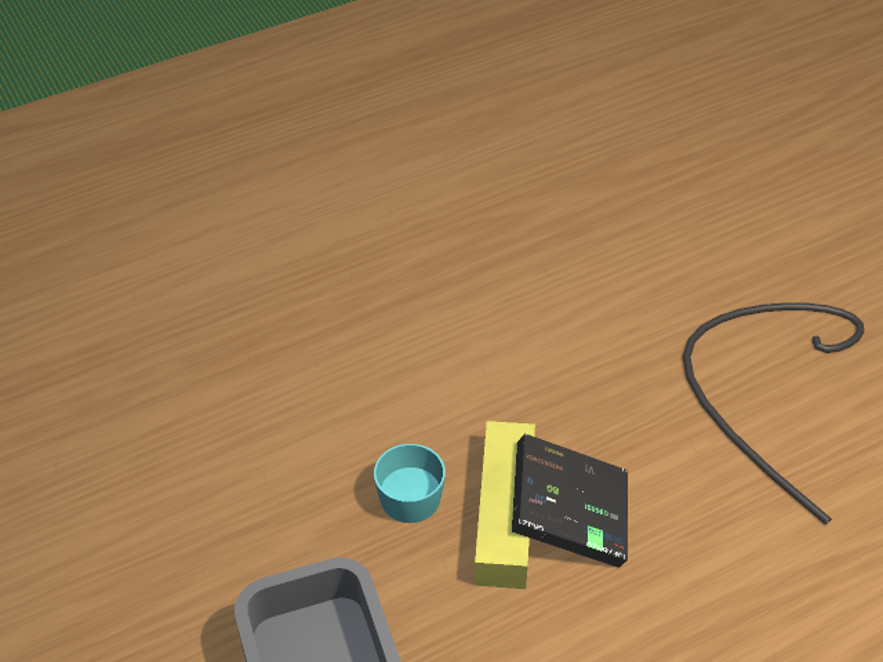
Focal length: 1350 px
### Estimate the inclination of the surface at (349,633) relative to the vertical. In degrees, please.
90

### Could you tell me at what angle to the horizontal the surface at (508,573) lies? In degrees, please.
90

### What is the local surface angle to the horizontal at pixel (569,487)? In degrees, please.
25

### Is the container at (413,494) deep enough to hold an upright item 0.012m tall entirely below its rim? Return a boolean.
true

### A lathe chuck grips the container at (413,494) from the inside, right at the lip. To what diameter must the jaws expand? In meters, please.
0.047

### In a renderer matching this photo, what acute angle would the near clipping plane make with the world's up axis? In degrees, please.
48

